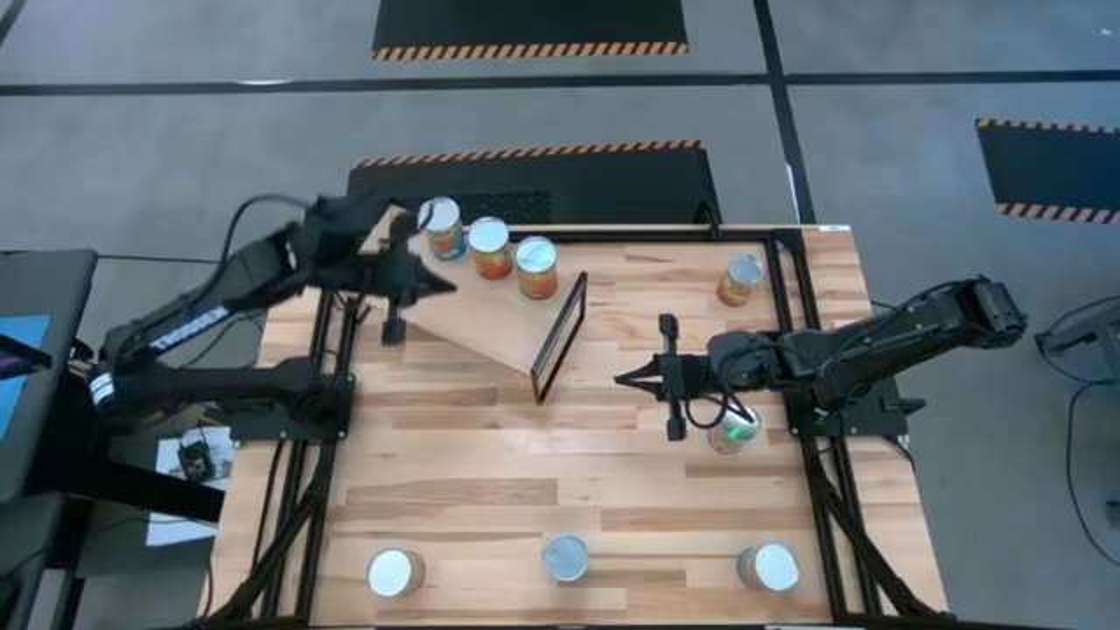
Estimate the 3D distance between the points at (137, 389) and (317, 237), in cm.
29.2
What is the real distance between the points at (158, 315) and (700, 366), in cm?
68.6
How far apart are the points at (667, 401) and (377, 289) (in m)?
0.43
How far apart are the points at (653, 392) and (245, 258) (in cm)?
55.8
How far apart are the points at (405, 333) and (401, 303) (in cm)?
4.6
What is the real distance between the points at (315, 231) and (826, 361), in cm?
66.0
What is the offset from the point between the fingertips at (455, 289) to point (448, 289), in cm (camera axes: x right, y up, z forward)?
-0.8, -0.1, -1.4
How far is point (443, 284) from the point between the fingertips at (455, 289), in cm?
2.5
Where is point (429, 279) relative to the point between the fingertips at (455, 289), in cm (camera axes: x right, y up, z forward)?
-3.1, 1.3, -3.3
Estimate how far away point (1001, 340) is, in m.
0.69
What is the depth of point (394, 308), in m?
0.77
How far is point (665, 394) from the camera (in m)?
0.81
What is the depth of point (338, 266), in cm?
71.6
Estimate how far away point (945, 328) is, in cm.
67.4
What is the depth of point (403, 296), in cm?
76.1
